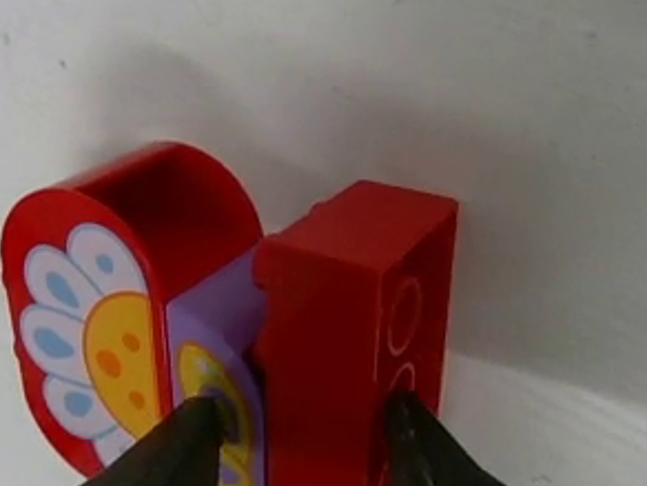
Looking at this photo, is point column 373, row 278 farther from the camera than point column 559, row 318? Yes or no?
no
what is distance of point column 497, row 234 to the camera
I'd estimate 148 mm.
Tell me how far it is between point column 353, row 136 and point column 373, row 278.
Somewhere around 42 mm.
